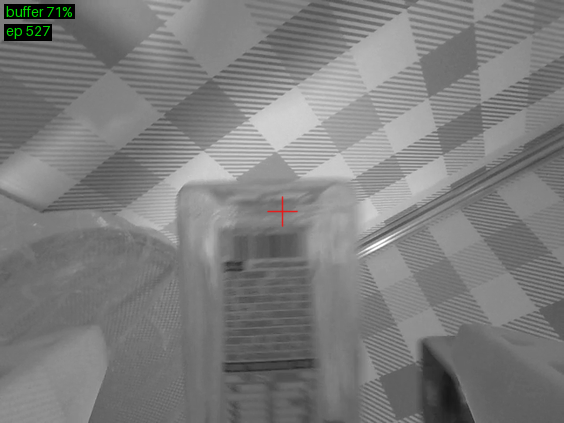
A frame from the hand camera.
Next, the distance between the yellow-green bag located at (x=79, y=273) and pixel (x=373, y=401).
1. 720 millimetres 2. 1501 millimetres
1
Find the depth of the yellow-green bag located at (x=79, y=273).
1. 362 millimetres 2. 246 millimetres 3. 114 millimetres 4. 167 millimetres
2
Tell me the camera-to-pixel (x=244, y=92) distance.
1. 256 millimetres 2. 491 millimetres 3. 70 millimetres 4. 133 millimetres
2
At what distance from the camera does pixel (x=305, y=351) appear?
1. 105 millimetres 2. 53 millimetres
1
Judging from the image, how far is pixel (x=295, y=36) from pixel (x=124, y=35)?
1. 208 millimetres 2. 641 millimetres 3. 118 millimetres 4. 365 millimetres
1
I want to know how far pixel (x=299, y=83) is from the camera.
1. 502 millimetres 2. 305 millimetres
1
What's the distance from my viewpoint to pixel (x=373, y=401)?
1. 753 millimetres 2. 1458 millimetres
1
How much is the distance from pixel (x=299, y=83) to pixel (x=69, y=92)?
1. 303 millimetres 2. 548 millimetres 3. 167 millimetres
1
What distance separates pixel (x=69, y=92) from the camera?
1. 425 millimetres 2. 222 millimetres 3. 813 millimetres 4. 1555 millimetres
1
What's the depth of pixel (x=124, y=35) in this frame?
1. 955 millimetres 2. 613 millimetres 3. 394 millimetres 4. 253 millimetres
3
